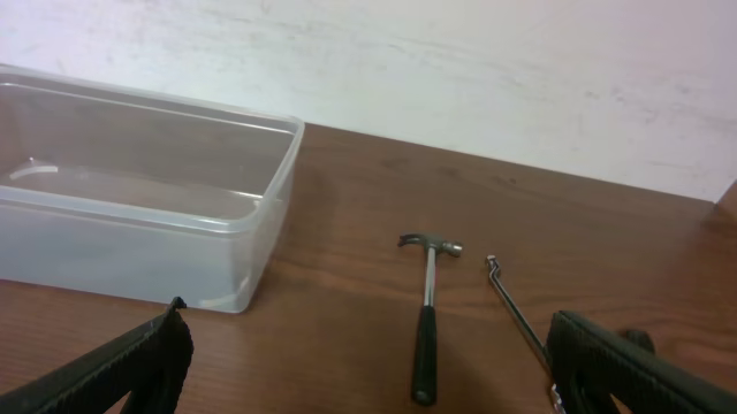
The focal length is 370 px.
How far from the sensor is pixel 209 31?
1.753 feet

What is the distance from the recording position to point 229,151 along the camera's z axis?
0.398 metres

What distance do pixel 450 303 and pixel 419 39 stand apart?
359 mm

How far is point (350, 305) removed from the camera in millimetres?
323

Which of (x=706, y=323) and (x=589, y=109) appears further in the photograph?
(x=589, y=109)

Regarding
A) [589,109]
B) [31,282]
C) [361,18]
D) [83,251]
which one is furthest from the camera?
[589,109]

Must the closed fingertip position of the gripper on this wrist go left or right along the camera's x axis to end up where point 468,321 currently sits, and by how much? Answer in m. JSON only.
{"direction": "right", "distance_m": 0.091}

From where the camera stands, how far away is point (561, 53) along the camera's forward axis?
20.21 inches

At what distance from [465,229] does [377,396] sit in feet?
0.789

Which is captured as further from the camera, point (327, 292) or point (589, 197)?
point (589, 197)

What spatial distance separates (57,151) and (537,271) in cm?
53.0

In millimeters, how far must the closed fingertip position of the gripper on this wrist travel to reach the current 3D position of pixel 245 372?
201

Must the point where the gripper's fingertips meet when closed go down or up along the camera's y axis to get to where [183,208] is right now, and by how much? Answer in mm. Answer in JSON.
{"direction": "up", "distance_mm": 31}

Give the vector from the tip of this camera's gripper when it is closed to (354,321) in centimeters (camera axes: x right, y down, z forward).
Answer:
(-0.9, 6.1, 21.5)

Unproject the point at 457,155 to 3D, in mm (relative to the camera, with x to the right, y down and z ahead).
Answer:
(153, -82, 616)

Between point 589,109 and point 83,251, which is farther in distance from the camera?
point 589,109

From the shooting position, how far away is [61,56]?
0.588 metres

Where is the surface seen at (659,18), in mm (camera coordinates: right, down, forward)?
(383, -243, 482)

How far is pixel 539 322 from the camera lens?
0.339 meters

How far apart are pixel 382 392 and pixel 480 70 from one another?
0.448 meters

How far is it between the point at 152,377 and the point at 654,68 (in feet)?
2.185

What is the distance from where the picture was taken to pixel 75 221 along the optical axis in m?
0.236

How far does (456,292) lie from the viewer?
0.355 metres

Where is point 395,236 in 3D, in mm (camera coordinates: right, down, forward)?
(33, 34, 412)

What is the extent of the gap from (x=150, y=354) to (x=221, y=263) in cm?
18.1

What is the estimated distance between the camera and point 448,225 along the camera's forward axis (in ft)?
1.458

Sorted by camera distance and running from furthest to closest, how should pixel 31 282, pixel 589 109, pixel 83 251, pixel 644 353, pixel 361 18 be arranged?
pixel 589 109, pixel 361 18, pixel 31 282, pixel 83 251, pixel 644 353
